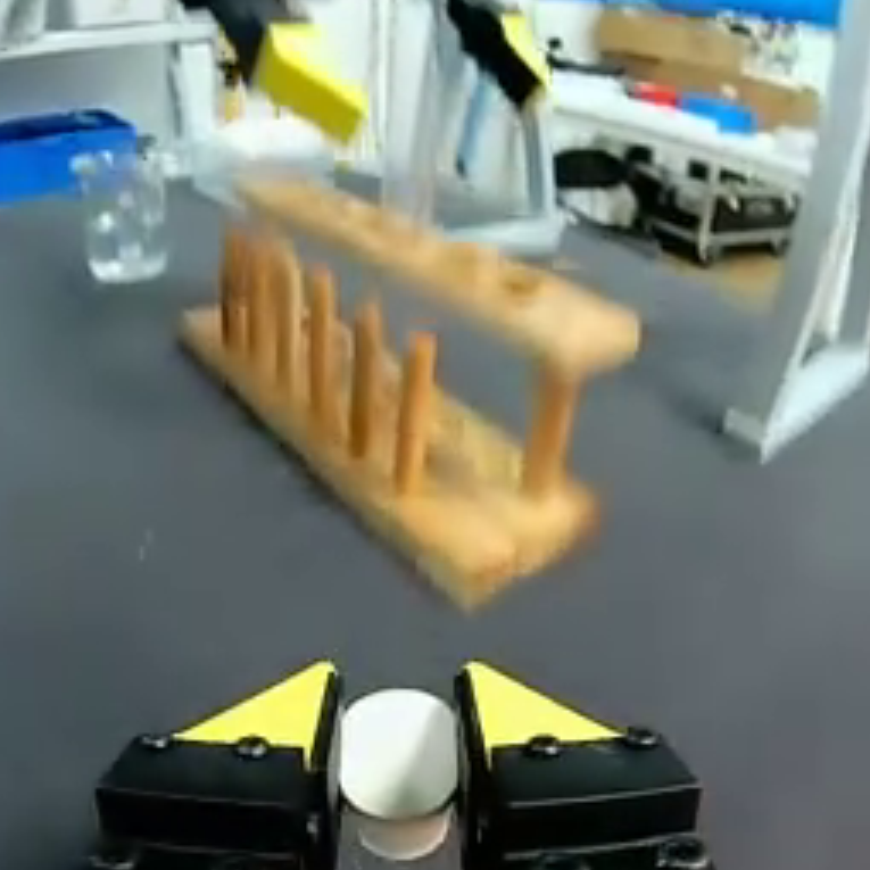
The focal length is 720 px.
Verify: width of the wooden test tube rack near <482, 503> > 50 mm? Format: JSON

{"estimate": true}

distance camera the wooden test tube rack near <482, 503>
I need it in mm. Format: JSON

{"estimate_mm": 255}

